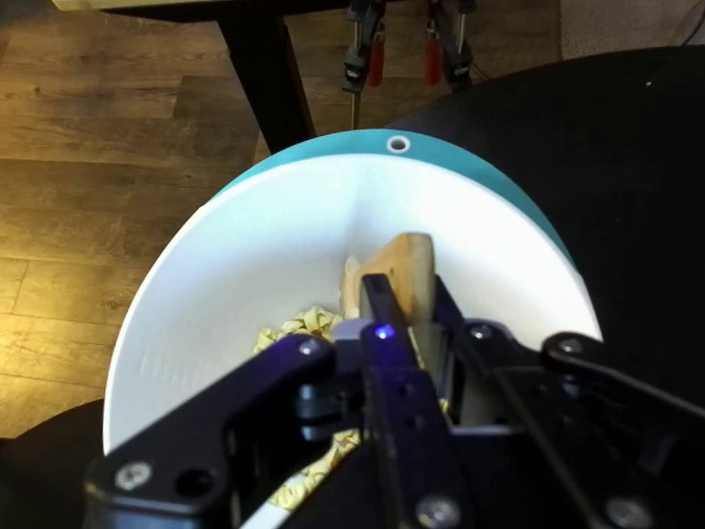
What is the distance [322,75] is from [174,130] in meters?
0.437

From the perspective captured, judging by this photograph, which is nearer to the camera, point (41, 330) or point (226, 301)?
point (226, 301)

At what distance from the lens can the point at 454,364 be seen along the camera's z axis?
0.133 meters

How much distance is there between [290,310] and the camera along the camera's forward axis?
428 mm

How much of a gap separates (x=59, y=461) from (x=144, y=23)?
136.1cm

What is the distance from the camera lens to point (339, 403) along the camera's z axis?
0.123 metres

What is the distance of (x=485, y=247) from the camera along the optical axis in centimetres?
33.9

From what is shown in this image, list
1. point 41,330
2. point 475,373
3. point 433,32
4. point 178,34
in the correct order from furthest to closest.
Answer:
1. point 178,34
2. point 41,330
3. point 433,32
4. point 475,373

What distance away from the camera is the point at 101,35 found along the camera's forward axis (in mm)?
1599

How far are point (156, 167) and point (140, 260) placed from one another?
0.877 feet

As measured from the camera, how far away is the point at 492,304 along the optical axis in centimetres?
34.8

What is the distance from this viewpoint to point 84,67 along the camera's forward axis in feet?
5.128

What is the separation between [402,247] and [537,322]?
0.194m

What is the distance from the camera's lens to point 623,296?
474 millimetres

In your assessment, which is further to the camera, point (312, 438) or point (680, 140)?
point (680, 140)

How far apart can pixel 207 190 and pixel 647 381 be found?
4.496ft

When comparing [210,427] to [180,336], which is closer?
[210,427]

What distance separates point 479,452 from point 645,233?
46.8 centimetres

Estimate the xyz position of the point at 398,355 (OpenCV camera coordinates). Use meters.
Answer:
(0.010, 0.019, 0.115)

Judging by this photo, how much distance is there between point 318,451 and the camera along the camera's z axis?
12.6 cm

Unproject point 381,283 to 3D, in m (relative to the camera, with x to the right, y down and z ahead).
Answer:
(0.008, 0.006, 0.161)

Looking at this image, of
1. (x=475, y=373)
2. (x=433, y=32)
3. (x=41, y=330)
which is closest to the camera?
(x=475, y=373)

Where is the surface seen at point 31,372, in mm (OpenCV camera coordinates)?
(-786, 266, 1259)
